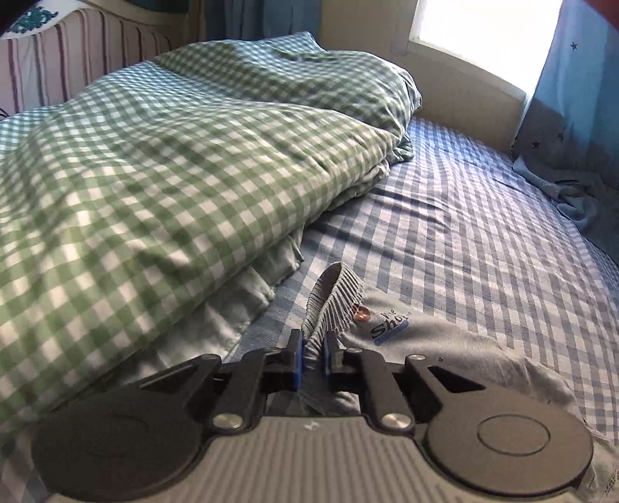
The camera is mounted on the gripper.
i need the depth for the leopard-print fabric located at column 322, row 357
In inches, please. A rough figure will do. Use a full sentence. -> I can't answer that: there isn't a leopard-print fabric in the photo.
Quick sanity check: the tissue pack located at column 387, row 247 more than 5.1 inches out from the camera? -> The camera can't see the tissue pack from here.
What distance is the green checked quilt located at column 154, row 174 from the camera at? In inches, please. A rough figure will do. Use a full sentence. -> The camera is separated from the green checked quilt located at column 154, row 174 by 8 inches.
